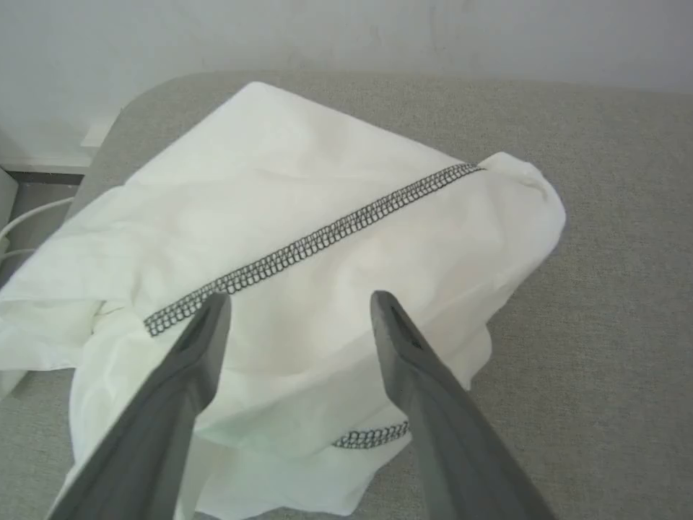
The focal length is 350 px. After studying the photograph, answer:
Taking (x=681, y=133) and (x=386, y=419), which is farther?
(x=681, y=133)

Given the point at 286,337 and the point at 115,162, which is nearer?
the point at 286,337

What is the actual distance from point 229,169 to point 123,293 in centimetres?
7.7

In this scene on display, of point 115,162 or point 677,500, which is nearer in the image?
point 677,500

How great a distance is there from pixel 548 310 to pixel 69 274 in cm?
24.7

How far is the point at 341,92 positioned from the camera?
0.311m

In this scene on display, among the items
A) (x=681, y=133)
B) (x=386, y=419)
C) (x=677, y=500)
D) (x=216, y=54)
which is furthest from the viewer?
(x=216, y=54)

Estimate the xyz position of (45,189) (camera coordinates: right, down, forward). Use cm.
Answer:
(-67.9, -16.1, 73.3)

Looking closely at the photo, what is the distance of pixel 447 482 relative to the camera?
59mm

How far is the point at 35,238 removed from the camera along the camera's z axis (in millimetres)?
673

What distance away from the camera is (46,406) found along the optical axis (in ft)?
0.645

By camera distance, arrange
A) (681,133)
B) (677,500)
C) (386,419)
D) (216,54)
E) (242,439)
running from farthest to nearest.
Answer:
(216,54)
(681,133)
(677,500)
(386,419)
(242,439)

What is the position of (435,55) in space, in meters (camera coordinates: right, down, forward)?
(0.105, -0.243, 0.434)

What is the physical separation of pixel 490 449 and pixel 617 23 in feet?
1.628

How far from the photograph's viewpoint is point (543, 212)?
167 millimetres

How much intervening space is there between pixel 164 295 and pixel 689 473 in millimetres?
256

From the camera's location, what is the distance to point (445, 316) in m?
0.135

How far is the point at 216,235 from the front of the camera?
150 mm

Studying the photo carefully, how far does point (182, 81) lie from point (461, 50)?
31.5 cm

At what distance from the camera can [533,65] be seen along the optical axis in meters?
0.434

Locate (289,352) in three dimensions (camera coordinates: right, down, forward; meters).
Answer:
(-0.020, 0.033, 0.123)

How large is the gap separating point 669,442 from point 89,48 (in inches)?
27.32

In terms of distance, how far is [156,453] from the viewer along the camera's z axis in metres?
0.059
